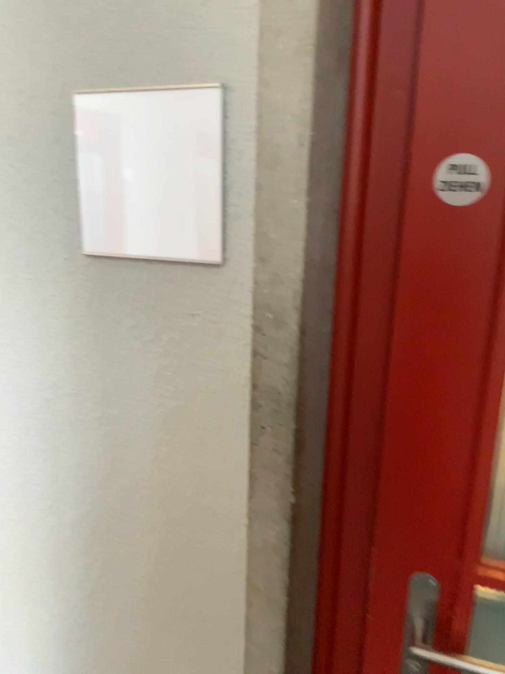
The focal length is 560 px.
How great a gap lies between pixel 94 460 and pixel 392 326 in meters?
0.50

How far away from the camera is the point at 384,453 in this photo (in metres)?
0.78

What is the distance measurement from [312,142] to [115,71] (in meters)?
0.28

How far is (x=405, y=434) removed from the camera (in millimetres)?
747

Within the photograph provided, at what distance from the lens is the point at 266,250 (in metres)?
0.67

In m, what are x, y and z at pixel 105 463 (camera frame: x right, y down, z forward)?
(-0.23, 0.21, 0.87)

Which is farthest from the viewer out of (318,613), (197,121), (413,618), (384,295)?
(318,613)

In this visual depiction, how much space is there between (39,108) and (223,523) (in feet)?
2.09

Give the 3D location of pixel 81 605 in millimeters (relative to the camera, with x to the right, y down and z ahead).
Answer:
(-292, 473, 957)

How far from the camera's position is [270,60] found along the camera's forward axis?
625mm

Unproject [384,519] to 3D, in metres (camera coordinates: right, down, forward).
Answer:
(0.19, 0.27, 0.79)

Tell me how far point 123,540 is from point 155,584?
9cm

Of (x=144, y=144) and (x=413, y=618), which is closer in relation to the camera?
(x=144, y=144)

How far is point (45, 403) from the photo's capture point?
88cm

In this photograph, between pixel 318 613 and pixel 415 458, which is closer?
pixel 415 458

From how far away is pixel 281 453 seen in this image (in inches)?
28.0

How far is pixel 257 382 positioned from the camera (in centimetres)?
72

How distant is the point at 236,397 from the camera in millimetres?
749

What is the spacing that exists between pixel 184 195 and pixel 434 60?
0.33 metres

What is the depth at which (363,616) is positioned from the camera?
855 mm

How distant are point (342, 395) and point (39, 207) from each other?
506 millimetres

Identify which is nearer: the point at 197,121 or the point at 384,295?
the point at 197,121

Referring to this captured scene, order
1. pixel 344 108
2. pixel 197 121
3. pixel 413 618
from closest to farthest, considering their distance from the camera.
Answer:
pixel 344 108 → pixel 197 121 → pixel 413 618
